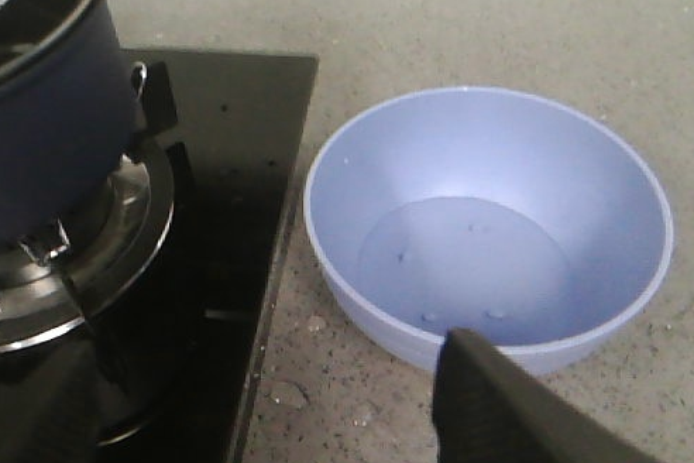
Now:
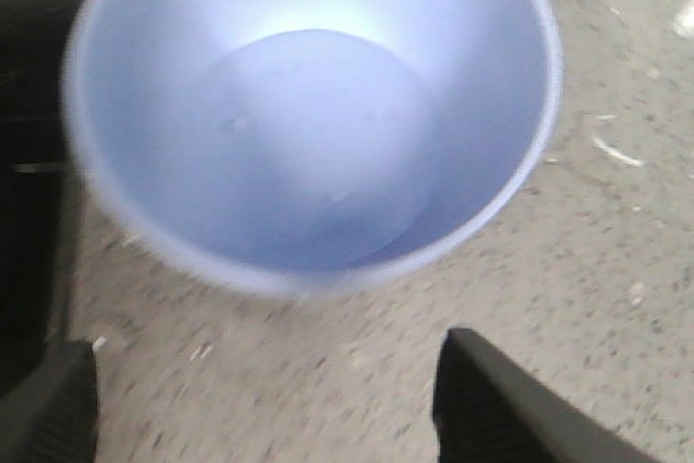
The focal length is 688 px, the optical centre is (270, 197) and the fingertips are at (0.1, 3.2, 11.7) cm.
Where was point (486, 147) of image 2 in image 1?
[611, 296]
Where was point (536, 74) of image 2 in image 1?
[654, 244]
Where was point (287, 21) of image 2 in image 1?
[450, 188]
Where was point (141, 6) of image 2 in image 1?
[349, 160]
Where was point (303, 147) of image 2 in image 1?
[458, 280]
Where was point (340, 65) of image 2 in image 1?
[490, 225]
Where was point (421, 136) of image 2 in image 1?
[556, 285]
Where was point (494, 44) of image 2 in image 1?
[621, 219]
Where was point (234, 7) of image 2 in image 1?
[412, 172]
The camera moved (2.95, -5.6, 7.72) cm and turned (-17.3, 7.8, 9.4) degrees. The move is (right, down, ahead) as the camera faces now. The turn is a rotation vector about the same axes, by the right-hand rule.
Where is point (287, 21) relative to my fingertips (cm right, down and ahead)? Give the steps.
Match in image 1: (450, 188)
Lens distortion: small
With the camera's turn undone = (450, 188) rotated by (17.3, -7.8, -9.4) degrees = (338, -47)
Disparity in y = -47 − 21 = -68 px
Pixels from centre = -47 − 197 = -244 px
Depth = (focal length × move down − pixels from centre × move ahead) ÷ disparity = (688 × (-5.6) − (-244) × 7.72) ÷ (-68) = (-3852.8 − (-1883.68)) ÷ (-68) = -1969.12 ÷ (-68) = 29.0 cm
Right of the camera = (x − centre x) × depth ÷ focal length = (287 − 270) × 29.0 ÷ 688 = 0.7 cm
Down from the camera = (y − centre y) × depth ÷ focal length = (21 − 197) × 29.0 ÷ 688 = -7.4 cm
From the fingertips = (right, down, depth) − fingertips = (0.7, -7.4, 29.0) − (0.1, 3.2, 11.7) = (0.6, -10.6, 17.3) cm
Between the fingers? no
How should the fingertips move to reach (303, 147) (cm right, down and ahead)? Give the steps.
Match in image 1: (458, 280)
Lens distortion: small
With the camera's turn undone = (458, 280) rotated by (17.3, -7.8, -9.4) degrees = (356, 48)
Disparity in y = 48 − 147 = -99 px
Pixels from centre = 48 − 197 = -149 px
Depth = (focal length × move down − pixels from centre × move ahead) ÷ disparity = (688 × (-5.6) − (-149) × 7.72) ÷ (-99) = (-3852.8 − (-1150.28)) ÷ (-99) = -2702.52 ÷ (-99) = 27.3 cm
Right of the camera = (x − centre x) × depth ÷ focal length = (303 − 270) × 27.3 ÷ 688 = 1.3 cm
Down from the camera = (y − centre y) × depth ÷ focal length = (147 − 197) × 27.3 ÷ 688 = -2.0 cm
From the fingertips = (right, down, depth) − fingertips = (1.3, -2.0, 27.3) − (0.1, 3.2, 11.7) = (1.2, -5.2, 15.6) cm
Between the fingers? no
